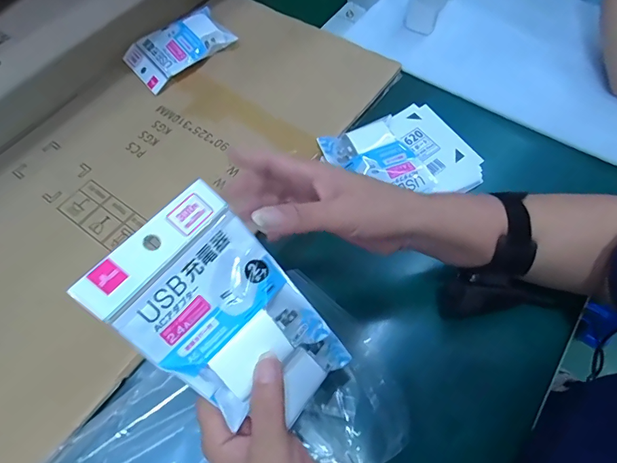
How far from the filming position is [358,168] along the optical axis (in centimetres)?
43.0

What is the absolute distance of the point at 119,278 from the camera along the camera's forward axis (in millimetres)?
235

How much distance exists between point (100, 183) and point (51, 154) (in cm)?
8.2

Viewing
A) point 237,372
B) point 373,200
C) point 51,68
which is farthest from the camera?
point 51,68

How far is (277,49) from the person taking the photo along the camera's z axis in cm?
57.2

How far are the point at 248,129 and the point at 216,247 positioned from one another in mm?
260

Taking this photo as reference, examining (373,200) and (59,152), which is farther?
(59,152)

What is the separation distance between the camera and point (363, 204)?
28.6cm

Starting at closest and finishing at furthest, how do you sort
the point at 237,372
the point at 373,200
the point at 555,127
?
the point at 237,372, the point at 373,200, the point at 555,127

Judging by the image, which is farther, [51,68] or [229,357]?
[51,68]

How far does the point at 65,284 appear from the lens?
42.2 cm

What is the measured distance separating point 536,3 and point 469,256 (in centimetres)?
48.9

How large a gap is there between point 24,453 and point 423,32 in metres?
0.64

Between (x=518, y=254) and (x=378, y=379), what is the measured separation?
0.15 metres

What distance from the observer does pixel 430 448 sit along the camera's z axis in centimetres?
31.4

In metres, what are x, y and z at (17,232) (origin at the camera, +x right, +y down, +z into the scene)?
(-0.294, 0.001, 0.444)

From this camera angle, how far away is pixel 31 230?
1.459ft

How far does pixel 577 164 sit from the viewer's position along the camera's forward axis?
459mm

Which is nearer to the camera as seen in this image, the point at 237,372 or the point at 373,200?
the point at 237,372

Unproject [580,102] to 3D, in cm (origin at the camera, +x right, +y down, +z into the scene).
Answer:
(34.4, -16.4, 48.9)

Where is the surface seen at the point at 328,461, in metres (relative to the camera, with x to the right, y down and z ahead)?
(0.017, 0.189, 0.335)

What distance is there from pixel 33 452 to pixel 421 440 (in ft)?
1.02

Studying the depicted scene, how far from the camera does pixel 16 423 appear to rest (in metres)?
0.36
